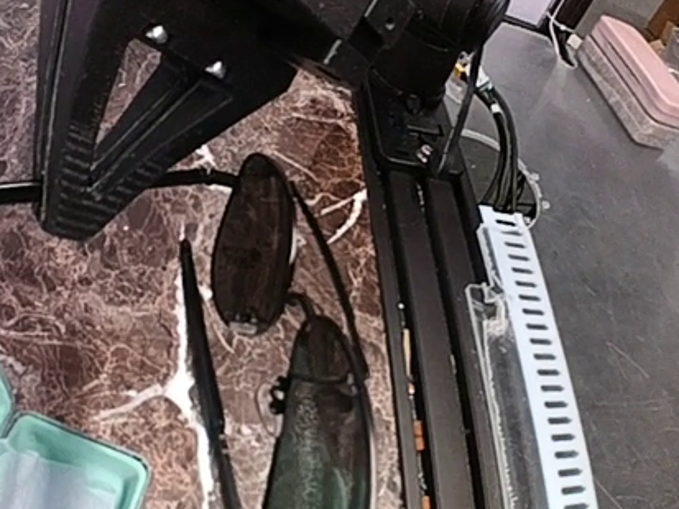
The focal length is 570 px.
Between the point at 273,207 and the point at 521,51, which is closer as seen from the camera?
the point at 273,207

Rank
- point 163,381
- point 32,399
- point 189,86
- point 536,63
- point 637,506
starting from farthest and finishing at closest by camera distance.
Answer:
point 536,63, point 637,506, point 163,381, point 32,399, point 189,86

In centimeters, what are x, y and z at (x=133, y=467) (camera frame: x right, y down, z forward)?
(-8.5, 9.0, 21.5)

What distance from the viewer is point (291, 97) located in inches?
16.34

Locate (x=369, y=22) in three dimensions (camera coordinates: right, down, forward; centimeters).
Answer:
(0.8, -5.5, 12.5)

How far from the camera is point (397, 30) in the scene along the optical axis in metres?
0.134

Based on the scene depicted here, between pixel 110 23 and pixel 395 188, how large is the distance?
0.292m

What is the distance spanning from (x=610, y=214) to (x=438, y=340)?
0.794 ft

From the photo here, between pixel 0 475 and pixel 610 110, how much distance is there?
64.8cm

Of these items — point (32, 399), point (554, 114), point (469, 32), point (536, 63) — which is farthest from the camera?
point (536, 63)

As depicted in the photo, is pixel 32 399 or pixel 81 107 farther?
pixel 32 399

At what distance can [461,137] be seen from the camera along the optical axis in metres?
0.448

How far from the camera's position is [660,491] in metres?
0.309

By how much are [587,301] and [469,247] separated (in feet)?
0.328

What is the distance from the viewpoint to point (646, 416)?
34.2 cm

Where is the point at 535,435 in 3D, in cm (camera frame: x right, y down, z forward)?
(11.5, 10.5, 30.6)

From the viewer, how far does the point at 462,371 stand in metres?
0.320

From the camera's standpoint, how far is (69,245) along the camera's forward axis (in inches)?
11.20

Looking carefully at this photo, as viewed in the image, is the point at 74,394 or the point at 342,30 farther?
the point at 74,394

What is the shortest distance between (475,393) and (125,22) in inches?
10.64

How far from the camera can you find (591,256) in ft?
1.367

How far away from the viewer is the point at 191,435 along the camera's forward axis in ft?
0.819

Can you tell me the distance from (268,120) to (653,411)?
0.343m
